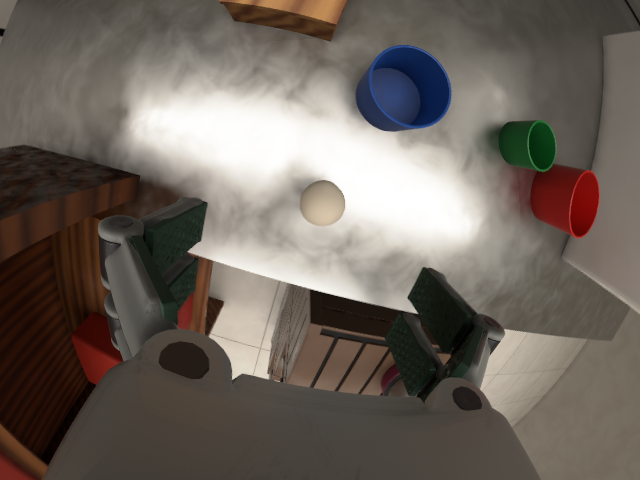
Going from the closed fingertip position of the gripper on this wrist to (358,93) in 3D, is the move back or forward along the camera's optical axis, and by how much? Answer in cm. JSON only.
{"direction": "forward", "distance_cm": 14.9}

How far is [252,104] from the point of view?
29.4cm

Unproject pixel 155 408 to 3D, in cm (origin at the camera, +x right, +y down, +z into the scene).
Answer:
(-2.0, 2.1, 2.2)

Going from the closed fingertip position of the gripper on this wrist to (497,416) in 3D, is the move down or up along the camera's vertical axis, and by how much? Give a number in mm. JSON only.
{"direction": "down", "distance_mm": 16}

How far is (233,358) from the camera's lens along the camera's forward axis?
1666 millimetres

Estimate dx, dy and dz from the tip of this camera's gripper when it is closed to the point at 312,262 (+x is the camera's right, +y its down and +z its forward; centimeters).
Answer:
(-0.4, 1.3, 24.7)

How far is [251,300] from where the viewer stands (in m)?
1.495

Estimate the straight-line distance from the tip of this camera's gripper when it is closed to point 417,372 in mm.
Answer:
71

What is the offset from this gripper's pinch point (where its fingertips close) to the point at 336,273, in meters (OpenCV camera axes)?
(0.032, 0.030, 0.255)

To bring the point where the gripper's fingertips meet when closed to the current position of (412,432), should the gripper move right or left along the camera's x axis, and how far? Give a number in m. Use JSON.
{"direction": "right", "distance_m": 0.021}

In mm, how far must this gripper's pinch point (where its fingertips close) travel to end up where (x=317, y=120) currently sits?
251

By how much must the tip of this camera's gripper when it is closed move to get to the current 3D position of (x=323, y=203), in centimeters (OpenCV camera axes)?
(1.1, -6.4, 17.5)

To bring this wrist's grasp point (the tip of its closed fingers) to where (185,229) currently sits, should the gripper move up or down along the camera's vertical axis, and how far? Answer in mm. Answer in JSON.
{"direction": "up", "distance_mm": 25}

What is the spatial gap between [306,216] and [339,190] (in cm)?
5.3

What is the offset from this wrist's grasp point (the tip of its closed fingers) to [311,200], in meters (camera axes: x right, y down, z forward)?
(-0.003, -0.068, 0.177)

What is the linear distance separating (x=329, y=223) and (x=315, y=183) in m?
0.053

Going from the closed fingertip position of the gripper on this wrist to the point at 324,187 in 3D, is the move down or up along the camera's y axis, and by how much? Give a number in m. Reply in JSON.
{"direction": "up", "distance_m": 0.084}

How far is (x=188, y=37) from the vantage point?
24.9 centimetres

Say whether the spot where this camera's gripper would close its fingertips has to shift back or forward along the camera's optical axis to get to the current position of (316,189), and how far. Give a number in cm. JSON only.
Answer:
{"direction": "forward", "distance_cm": 17.9}

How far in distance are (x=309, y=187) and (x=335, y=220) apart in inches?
2.07
